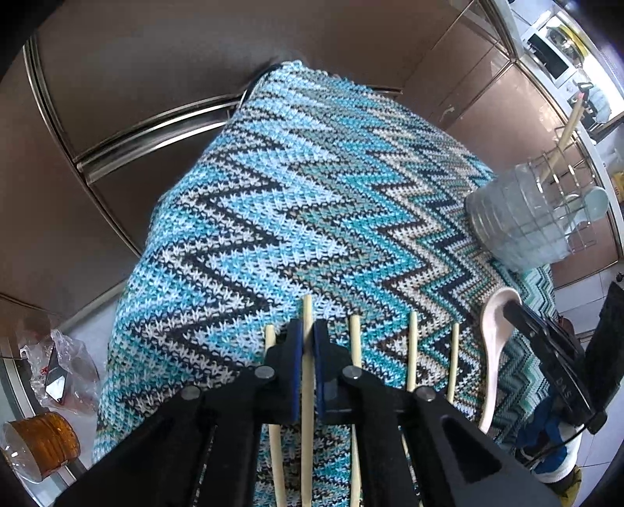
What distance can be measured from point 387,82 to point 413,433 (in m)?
0.494

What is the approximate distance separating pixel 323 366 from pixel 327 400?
0.017 meters

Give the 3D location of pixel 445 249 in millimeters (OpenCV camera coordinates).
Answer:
(117, -11, 182)

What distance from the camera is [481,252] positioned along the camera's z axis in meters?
0.203

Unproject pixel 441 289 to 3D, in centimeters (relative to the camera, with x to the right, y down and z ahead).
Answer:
(10.4, 2.1, 16.6)

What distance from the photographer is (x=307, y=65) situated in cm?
22.8

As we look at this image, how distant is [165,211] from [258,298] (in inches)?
3.17

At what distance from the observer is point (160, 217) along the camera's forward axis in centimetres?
12.7

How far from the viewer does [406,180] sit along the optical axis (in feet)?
0.633

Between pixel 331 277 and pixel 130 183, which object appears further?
pixel 130 183

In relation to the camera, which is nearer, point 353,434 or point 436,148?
point 353,434

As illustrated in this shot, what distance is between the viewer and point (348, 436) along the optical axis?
0.369 feet

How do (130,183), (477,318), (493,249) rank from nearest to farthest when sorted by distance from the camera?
(477,318), (493,249), (130,183)

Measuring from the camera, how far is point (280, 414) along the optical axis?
2.52 inches

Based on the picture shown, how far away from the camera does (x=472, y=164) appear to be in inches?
10.11

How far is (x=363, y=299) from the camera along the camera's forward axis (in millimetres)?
143

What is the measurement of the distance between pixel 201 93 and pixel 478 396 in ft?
1.315

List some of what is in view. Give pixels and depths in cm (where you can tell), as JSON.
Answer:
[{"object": "amber jar", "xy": [43, 445]}, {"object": "zigzag knitted cloth", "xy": [312, 187], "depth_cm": 15.8}, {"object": "plastic bag", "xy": [62, 371]}, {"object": "steel rail", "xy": [148, 133], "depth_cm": 18.3}]
